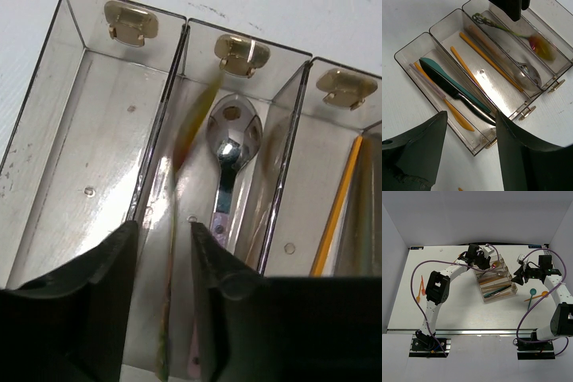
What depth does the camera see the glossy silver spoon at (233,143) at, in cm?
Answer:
approx. 23.2 cm
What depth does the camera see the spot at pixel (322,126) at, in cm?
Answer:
approx. 26.0 cm
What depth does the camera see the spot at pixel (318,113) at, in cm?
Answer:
approx. 25.4 cm
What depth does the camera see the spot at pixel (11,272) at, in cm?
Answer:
approx. 21.5 cm
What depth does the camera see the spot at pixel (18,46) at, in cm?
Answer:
approx. 23.9 cm
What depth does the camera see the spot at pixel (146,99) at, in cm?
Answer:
approx. 24.5 cm
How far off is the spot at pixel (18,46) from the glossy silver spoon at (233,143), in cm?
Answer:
approx. 18.5 cm
